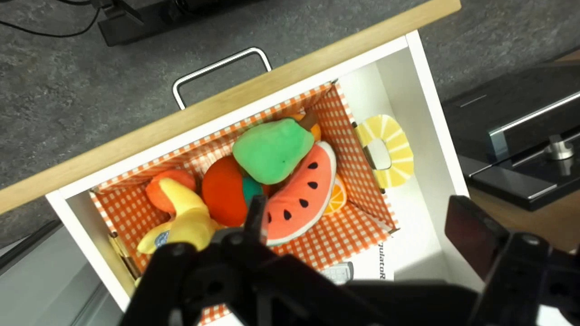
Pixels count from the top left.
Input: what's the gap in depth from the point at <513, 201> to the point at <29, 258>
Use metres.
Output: 0.198 meters
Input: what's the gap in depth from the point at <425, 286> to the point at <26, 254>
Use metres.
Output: 0.645 meters
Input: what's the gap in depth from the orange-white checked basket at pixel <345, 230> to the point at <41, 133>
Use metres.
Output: 0.661 meters
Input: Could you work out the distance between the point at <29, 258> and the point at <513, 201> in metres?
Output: 0.917 meters
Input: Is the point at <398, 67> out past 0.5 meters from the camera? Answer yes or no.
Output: no
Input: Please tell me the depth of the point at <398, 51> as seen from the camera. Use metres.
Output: 0.356 meters
